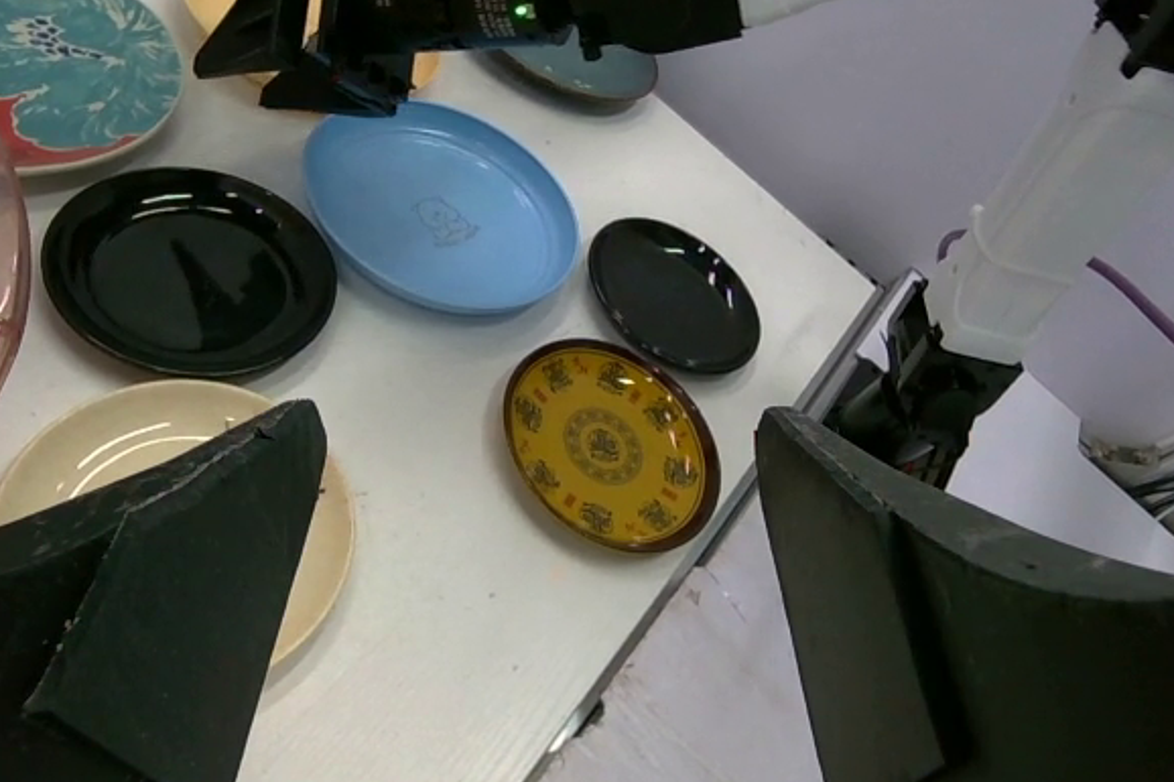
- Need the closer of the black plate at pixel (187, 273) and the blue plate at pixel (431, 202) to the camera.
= black plate
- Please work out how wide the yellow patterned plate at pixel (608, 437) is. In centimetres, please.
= 15.0
